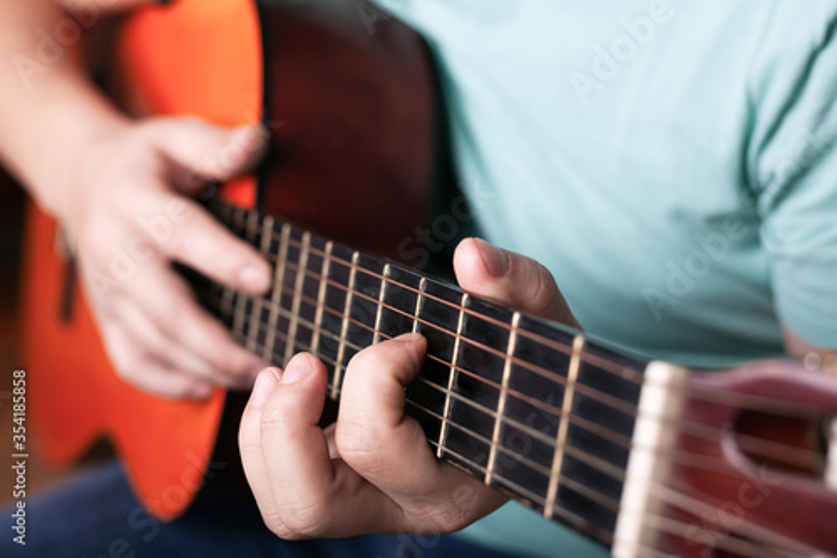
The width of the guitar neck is 1.9 inches.
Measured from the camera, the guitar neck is 14.6 inches away.
